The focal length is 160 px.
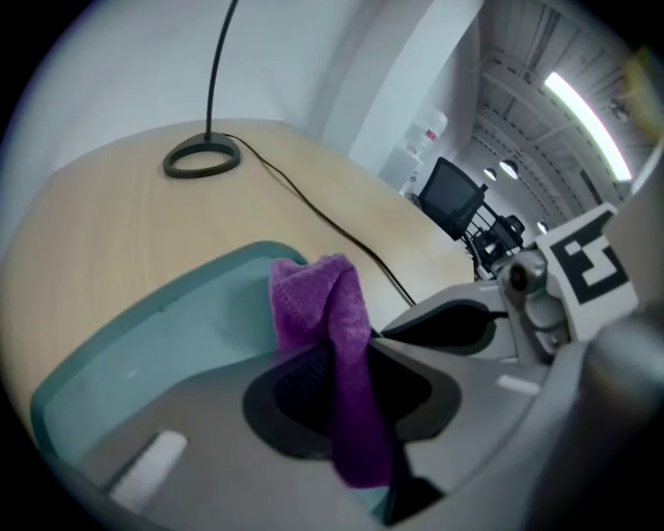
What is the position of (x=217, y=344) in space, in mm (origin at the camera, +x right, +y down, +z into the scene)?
(-85, 58, 88)

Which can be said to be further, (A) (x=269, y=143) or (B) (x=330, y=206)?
(A) (x=269, y=143)

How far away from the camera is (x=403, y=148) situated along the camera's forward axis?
109.0 centimetres

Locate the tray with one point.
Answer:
(157,333)

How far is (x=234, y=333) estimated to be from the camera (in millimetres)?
98

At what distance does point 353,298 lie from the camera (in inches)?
4.47

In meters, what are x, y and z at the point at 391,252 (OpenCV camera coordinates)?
(0.085, -0.016, 0.235)

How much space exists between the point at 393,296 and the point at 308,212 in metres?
0.163

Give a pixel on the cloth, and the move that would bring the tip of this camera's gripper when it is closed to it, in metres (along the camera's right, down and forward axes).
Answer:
(330,312), offset (-0.013, -0.017, 0.001)

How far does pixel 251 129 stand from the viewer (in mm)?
366

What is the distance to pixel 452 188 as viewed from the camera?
79.6 cm

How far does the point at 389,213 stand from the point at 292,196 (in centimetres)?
20.6

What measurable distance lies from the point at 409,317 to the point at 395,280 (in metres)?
0.083

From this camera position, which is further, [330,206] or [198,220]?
[330,206]

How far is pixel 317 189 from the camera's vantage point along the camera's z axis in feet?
0.871

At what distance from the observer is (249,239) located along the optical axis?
154 mm

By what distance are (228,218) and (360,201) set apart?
0.764ft

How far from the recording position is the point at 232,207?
0.555 ft

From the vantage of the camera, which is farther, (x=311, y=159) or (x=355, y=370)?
(x=311, y=159)
